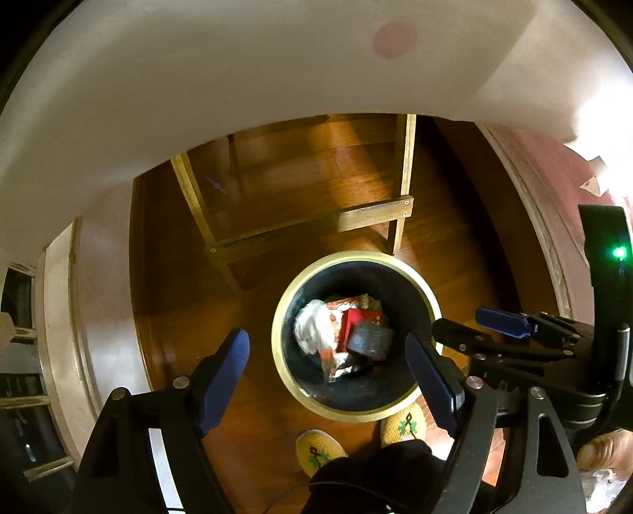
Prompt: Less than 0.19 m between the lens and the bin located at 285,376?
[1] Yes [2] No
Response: 2

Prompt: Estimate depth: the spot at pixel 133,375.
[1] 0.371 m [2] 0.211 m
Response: 1

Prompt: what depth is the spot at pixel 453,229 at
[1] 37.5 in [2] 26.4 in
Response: 2

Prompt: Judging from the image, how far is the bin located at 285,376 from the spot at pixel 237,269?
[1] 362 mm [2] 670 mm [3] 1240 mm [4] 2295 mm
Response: 1

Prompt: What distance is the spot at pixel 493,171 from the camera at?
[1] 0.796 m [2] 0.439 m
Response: 2

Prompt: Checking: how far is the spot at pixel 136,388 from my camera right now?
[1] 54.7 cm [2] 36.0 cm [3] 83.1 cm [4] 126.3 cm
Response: 2

